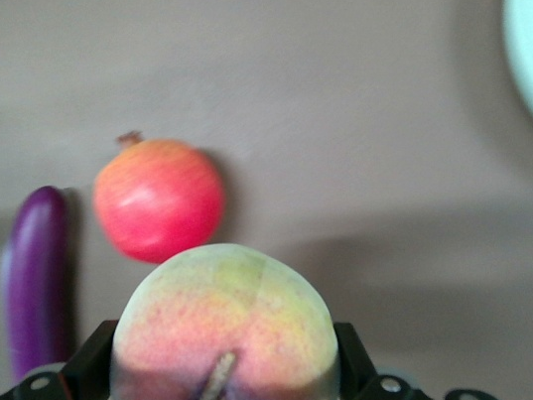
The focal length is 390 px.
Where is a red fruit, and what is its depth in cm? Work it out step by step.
Location: (158, 195)
Opposite edges: (102, 169), (213, 231)
Size in pixels = sqrt((213 - 102)^2 + (231 - 169)^2) = 127 px
Real size ≈ 7.8 cm
Distance from the camera = focal length * real size / size in pixels = 390 * 7.8 / 127 = 24.0 cm
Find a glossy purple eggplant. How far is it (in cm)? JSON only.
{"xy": [37, 266], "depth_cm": 27.3}
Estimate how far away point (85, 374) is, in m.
0.120
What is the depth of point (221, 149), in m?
0.281
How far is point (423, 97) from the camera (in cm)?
25.3
